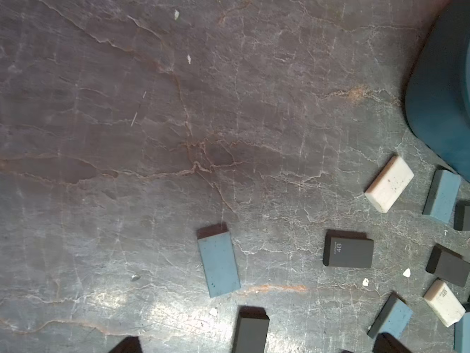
Were the white eraser located at (395, 176) exchanged with an item placed at the very middle of the picture, in which direction, right or left, would the item be carried?
Answer:
right
Turning the photo 90 degrees so its right edge becomes the bottom, would the blue eraser located at (445, 185) be above or below the gripper?
Answer:
below
